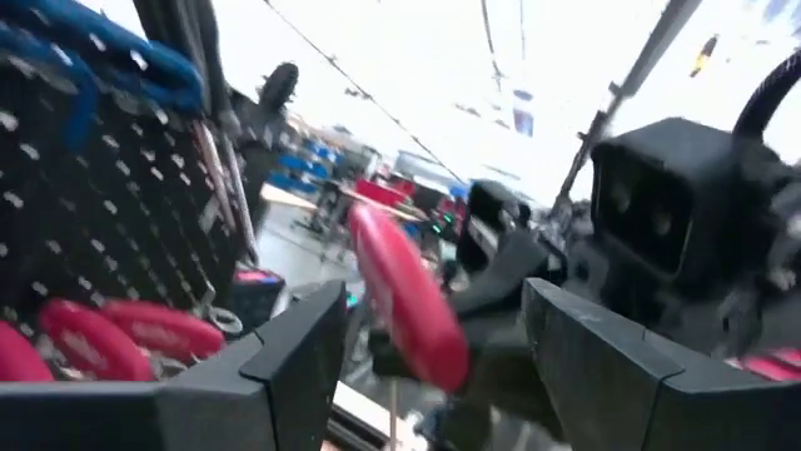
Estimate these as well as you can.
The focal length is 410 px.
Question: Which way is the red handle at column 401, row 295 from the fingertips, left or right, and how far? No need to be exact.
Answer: 11 mm to the left

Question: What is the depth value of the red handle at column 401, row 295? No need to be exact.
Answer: About 115 mm

